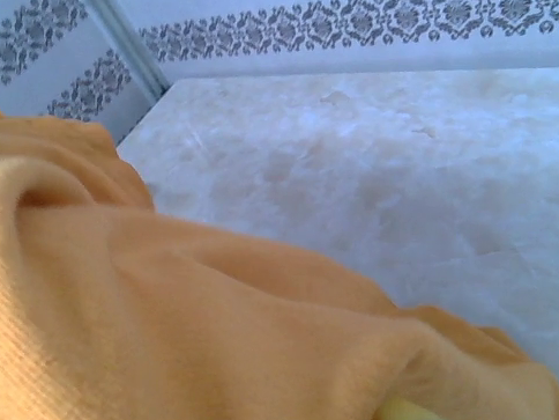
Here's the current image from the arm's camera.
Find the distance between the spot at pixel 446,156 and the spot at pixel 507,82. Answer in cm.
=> The distance is about 12.6 cm.
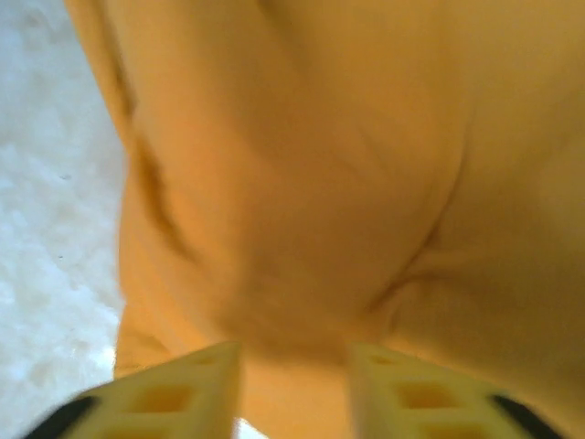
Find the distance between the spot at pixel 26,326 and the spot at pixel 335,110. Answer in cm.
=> The distance is about 21.2 cm.
